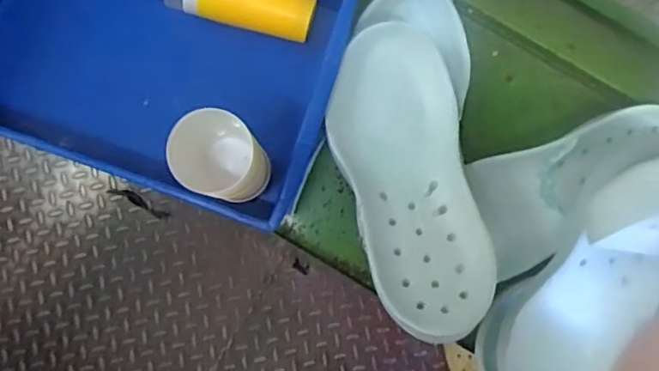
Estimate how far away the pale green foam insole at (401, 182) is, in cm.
59.0
